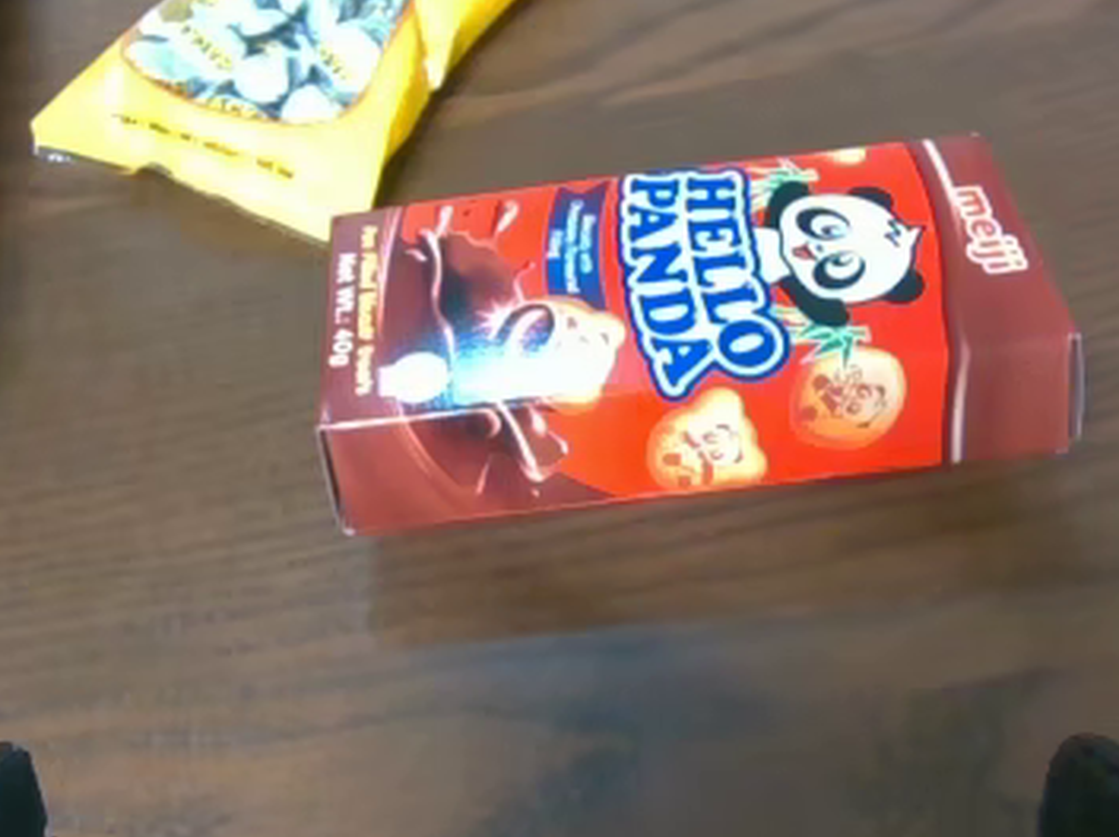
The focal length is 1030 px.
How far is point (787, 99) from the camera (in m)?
0.284
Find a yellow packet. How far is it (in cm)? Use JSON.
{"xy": [258, 93], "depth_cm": 27.9}
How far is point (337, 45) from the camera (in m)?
0.286
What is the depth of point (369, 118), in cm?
27.5
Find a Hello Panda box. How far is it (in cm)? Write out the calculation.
Pixel: (721, 324)
Opposite edges: (323, 373), (1057, 289)
Size in the image = √((1057 − 323)² + (373 − 289)²) = 739 px
Actual size ≈ 13.8 cm
Distance = focal length × actual size / size in the image = 1030 × 13.8 / 739 = 19.2 cm
